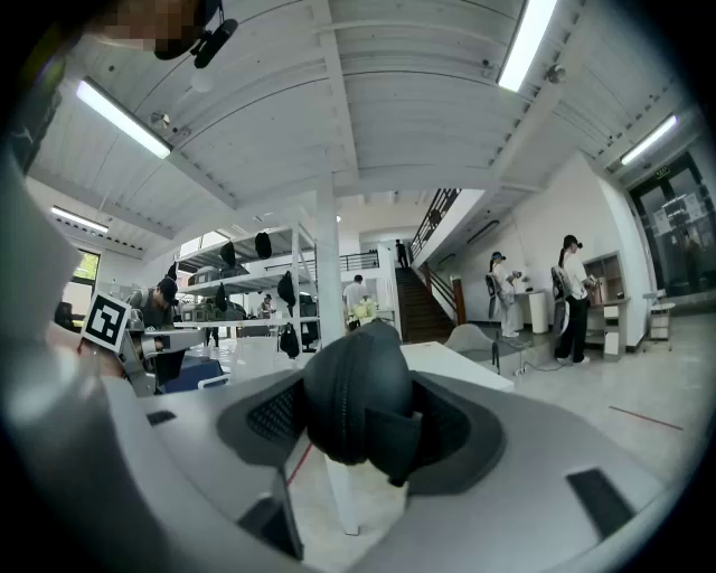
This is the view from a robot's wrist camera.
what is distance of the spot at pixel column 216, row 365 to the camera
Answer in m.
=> About 1.251 m.
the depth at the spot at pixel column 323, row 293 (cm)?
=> 177.2 cm or so.
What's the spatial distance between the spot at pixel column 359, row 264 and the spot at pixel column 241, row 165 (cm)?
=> They're about 599.6 cm apart.
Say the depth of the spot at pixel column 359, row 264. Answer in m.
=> Estimated at 7.364 m.
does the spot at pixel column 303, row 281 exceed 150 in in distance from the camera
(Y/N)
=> N.
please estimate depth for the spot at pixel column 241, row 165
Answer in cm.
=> The camera is 156.9 cm from the spot at pixel column 241, row 165.
